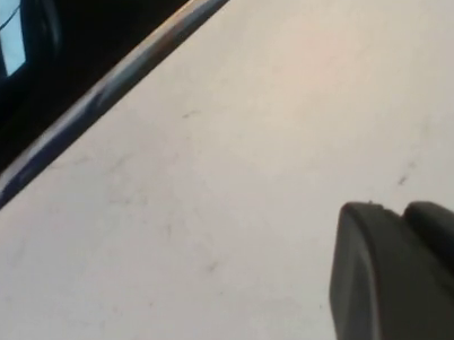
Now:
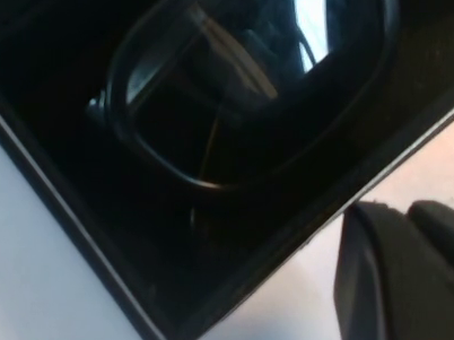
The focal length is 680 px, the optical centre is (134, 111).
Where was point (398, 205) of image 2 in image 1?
[70, 174]
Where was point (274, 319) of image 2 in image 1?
out of view
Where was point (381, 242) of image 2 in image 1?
on the gripper
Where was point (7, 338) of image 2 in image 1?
out of view
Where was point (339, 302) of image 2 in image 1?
on the gripper
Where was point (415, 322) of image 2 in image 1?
on the gripper
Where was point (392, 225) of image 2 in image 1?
on the gripper
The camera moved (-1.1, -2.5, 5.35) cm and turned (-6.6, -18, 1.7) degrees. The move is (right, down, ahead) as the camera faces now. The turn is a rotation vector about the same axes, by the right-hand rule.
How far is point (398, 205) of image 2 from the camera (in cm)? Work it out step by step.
In image 1: (70, 174)
Lens distortion: small
With the camera's turn undone = (70, 174) rotated by (6.6, 18, -1.7) degrees = (287, 94)
Parallax in x = 287 - 398 = -111 px
Pixels from centre = 287 - 134 = 153 px
Depth = (focal length · move right - pixels from centre · move ahead) / parallax = (680 · (-1.1) - 153 · 5.35) / (-111) = (-748 - 818.55) / (-111) = -1566.55 / (-111) = 14.1 cm
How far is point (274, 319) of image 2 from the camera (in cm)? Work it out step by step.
In image 1: out of view, so can't triangulate
Estimated depth ≈ 14.3 cm
